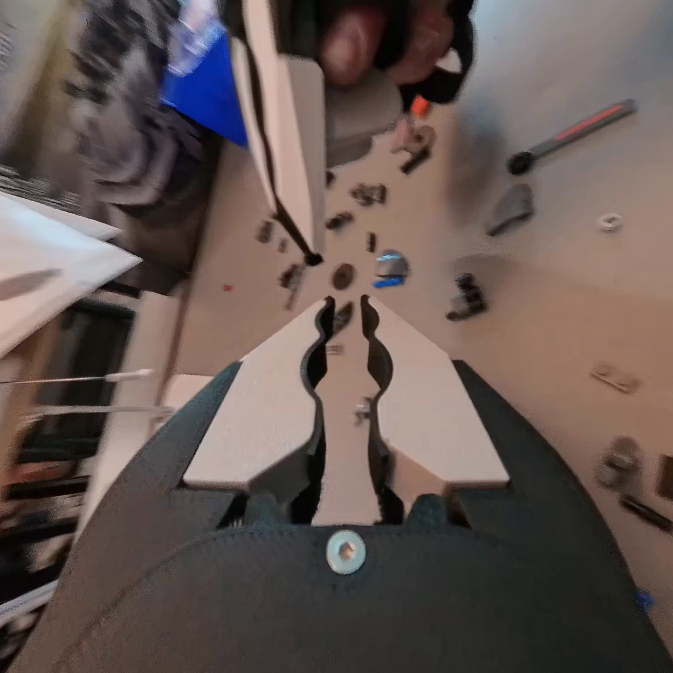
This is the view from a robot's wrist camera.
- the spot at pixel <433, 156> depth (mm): 237
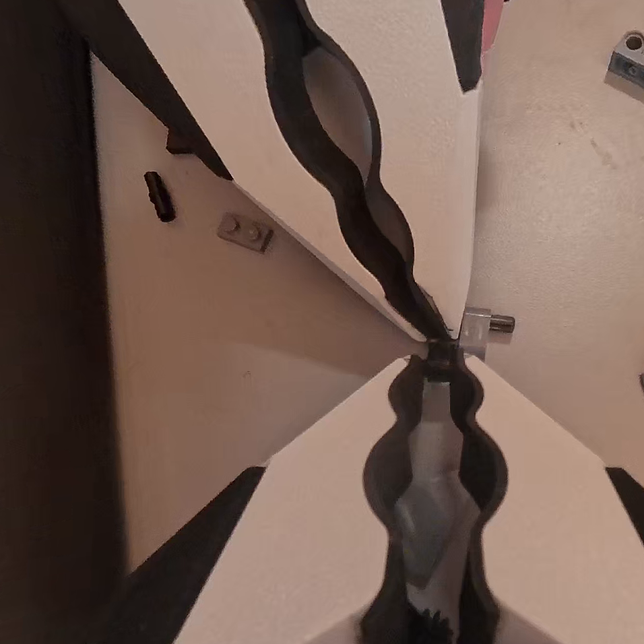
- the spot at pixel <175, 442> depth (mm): 176
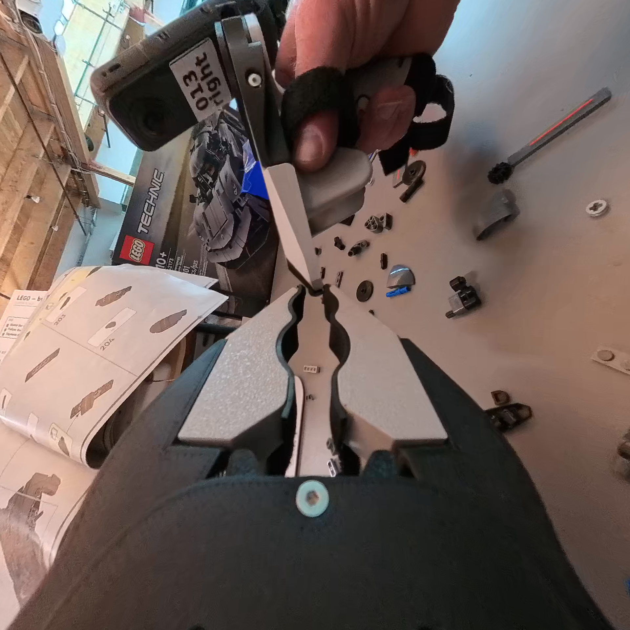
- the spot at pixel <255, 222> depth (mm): 541
